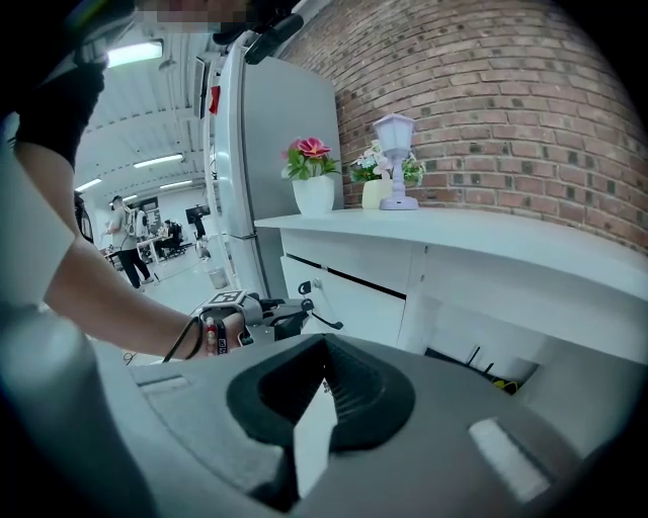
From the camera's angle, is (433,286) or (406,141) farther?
(406,141)

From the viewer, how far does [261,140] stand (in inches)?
18.10

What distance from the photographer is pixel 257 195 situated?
50.0 centimetres

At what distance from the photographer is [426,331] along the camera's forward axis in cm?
16.1

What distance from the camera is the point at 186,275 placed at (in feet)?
7.21

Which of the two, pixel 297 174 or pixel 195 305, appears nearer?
pixel 297 174

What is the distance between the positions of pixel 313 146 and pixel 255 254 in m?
0.42

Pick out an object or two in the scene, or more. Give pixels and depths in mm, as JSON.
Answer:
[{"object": "handle", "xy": [317, 284], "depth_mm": 285}, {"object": "flower pot", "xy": [315, 187], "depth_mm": 263}, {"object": "small lamp", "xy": [395, 163], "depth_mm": 242}]

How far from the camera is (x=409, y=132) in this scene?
0.663ft

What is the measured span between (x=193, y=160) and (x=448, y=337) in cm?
593.9

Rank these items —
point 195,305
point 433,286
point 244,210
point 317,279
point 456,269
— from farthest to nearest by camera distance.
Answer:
point 195,305
point 244,210
point 317,279
point 433,286
point 456,269

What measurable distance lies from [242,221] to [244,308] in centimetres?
38.3

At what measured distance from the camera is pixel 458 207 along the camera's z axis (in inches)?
18.08

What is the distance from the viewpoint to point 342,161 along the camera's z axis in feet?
2.63

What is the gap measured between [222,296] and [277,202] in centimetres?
42.4

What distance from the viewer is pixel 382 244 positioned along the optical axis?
17.3cm

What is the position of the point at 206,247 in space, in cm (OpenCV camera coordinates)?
(-279.4, -28.1, 310.5)

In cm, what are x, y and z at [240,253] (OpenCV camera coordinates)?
(-35.6, -2.5, 60.6)
